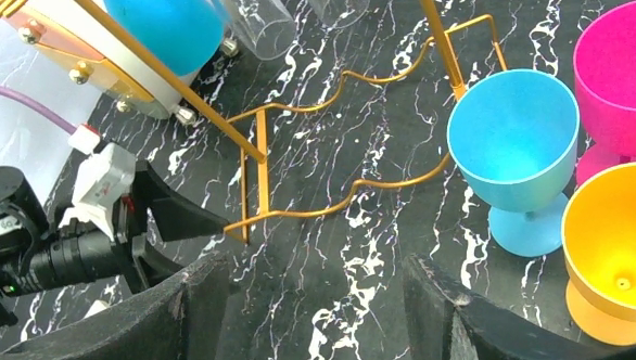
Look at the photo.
Does the spot at (x=481, y=114) fall at a range of less than 56 cm from the camera?
Yes.
is the spot at (x=403, y=81) closer than 40 cm to the camera
No.
Now find how far the spot at (x=252, y=294) is from the spot at (x=202, y=198). Report lengths in centimeters.
Roughly 16.6 cm.
Does the spot at (x=129, y=307) appear deeper in the image than the spot at (x=252, y=294)?
No.
Please tell me the depth of the spot at (x=383, y=259) as seen from the camera. Report lengths in centimeters.
Roughly 47.8 cm.
Where along the depth axis is the spot at (x=202, y=198), counting from the camera, in centimeters?
Roughly 63.4 cm.
